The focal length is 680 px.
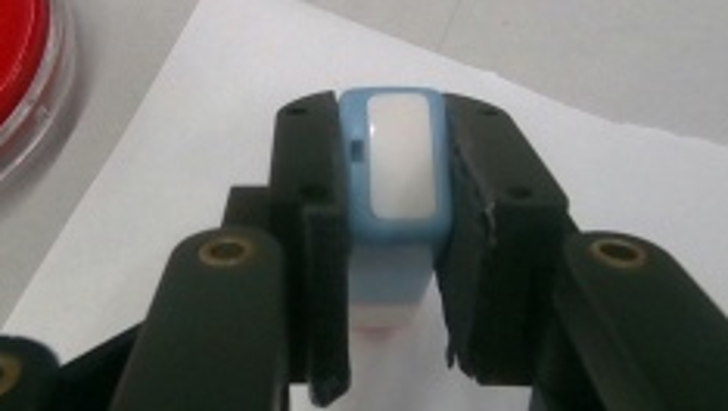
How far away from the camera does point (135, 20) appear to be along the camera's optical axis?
0.503 feet

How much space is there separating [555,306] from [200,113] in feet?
0.30

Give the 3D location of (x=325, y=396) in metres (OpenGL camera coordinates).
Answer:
(-0.006, -0.027, -0.094)

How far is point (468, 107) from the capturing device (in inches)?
4.32

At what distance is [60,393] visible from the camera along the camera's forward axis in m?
0.06

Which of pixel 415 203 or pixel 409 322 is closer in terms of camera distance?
pixel 415 203

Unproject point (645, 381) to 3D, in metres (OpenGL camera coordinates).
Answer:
(0.025, -0.016, -0.061)

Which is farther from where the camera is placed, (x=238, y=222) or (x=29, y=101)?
(x=29, y=101)

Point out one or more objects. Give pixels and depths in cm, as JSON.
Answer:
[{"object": "light blue stamp", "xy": [390, 175], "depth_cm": 10.2}]

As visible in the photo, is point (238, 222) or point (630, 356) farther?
point (238, 222)

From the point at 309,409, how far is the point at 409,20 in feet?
0.29

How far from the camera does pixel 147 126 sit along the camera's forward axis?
14.4cm

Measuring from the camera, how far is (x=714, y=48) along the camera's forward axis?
0.16 m

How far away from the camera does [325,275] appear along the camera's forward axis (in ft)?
0.28

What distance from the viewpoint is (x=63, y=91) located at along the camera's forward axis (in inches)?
5.69

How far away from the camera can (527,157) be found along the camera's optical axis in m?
0.10

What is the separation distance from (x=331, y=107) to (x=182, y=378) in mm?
62
